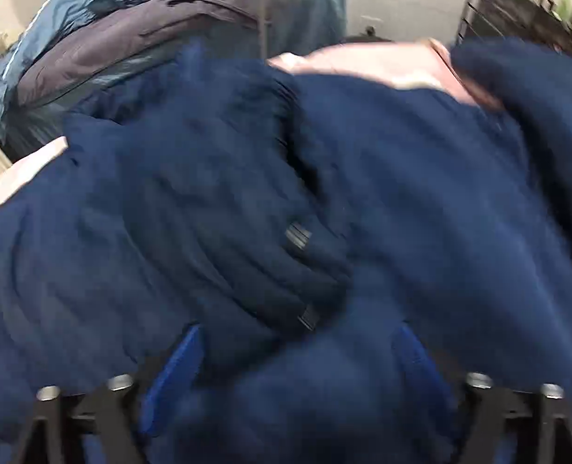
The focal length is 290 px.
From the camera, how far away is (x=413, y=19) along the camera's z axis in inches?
32.37

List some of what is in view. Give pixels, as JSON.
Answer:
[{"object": "dark wire rack", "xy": [507, 2]}]

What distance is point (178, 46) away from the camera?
20.77 inches

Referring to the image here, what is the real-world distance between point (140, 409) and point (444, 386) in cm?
8.2

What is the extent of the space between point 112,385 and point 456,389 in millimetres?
96

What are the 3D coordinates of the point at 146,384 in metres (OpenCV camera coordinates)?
(-0.040, 0.042, 0.065)

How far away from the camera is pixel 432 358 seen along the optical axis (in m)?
0.072

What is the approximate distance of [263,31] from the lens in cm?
49.0

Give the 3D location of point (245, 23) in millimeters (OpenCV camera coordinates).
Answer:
(-89, -436, 474)

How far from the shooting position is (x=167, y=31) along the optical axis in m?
0.481

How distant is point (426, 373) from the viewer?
71mm

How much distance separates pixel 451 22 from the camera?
75.7 cm

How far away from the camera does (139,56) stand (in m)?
0.549

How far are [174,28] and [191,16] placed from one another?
0.049 m
